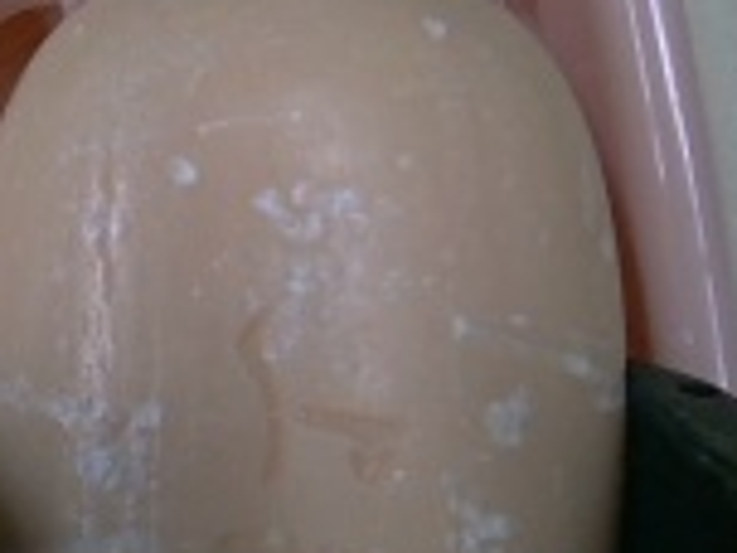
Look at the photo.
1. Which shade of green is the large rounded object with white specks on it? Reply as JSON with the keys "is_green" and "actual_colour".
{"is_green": false, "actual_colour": "beige"}
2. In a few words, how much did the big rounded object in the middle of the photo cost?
Can't tell from the photo
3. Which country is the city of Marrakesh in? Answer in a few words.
Morocco
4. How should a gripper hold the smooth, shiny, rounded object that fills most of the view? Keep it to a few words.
Gently but firmly, by its sides
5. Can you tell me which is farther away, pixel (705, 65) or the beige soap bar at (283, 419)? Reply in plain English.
It would be pixel (705, 65).
